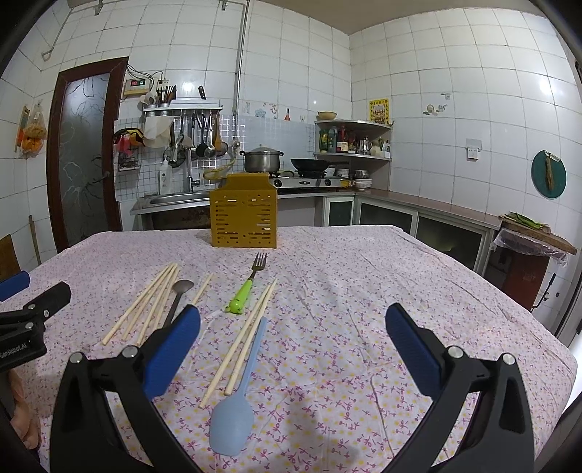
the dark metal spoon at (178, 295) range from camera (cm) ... 29.7
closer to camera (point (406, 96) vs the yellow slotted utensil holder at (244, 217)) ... yellow slotted utensil holder at (244, 217)
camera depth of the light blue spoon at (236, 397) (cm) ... 15.1
